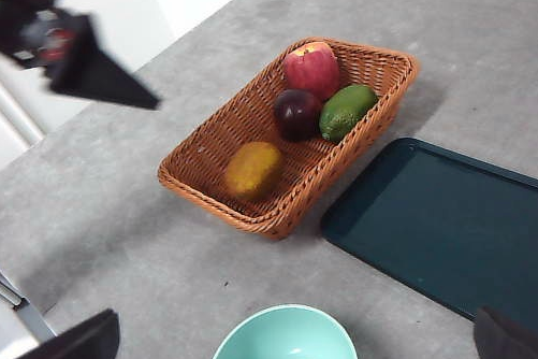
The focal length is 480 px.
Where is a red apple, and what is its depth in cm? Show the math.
Location: (310, 68)
Edges: (305, 45), (318, 97)
Span in the image = √((318 − 305)² + (97 − 45)²) = 54 px
Real span ≈ 6.8 cm
Distance from the camera = focal length × real span ÷ span in the image = 480 × 6.8 ÷ 54 = 60.4 cm
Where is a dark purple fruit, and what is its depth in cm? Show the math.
Location: (295, 106)
Edges: (297, 89), (297, 140)
Span in the image = 140 − 89 = 51 px
Real span ≈ 5.9 cm
Distance from the camera = focal length × real span ÷ span in the image = 480 × 5.9 ÷ 51 = 55.5 cm
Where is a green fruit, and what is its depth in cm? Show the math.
Location: (350, 103)
Edges: (321, 133), (367, 86)
Span in the image = √((367 − 321)² + (133 − 86)²) = 66 px
Real span ≈ 7.5 cm
Distance from the camera = focal length × real span ÷ span in the image = 480 × 7.5 ÷ 66 = 54.5 cm
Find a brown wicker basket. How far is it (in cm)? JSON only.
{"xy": [191, 171], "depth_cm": 58.7}
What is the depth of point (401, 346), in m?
0.413
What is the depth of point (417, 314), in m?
0.427
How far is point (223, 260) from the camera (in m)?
0.526
